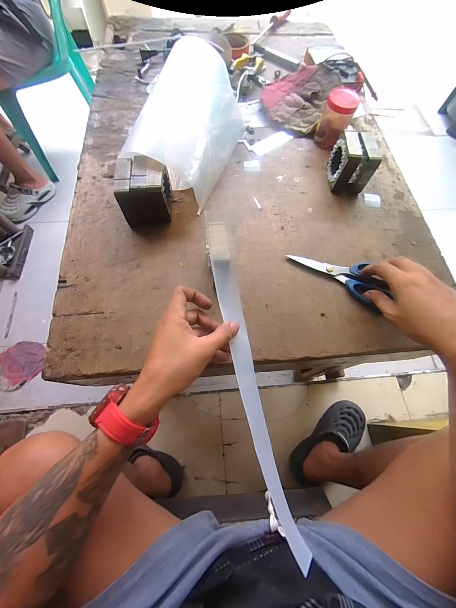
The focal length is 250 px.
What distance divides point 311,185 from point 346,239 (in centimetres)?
13.4

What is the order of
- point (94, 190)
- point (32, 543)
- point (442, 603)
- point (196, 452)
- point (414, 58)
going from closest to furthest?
point (32, 543) → point (442, 603) → point (94, 190) → point (196, 452) → point (414, 58)

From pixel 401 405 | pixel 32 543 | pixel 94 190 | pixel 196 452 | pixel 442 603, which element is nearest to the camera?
pixel 32 543

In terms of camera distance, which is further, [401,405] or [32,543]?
[401,405]

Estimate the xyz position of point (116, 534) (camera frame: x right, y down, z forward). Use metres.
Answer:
(-0.141, 0.293, 0.312)

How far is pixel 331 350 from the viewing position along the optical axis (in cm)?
35.7

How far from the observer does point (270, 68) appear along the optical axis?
62.7 cm

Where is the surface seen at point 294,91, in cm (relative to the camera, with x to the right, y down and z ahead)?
(15.0, -47.8, 55.1)

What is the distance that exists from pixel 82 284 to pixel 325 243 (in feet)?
1.341

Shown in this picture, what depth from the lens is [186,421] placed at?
0.761m

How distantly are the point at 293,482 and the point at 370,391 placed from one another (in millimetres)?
381

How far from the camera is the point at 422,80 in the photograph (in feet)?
5.922

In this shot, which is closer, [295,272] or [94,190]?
[295,272]

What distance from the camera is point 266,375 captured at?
1000 mm

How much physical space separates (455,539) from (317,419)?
49.0 centimetres

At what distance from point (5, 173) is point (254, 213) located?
1392mm

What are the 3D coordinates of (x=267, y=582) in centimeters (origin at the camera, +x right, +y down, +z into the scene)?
(4.8, 33.9, 29.9)

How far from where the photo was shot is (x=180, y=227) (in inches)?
16.90

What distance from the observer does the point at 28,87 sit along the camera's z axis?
98.2 centimetres

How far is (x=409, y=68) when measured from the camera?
73.20 inches

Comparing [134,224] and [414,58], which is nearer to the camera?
[134,224]

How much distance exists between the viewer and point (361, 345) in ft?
1.194

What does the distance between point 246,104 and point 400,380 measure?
953 mm
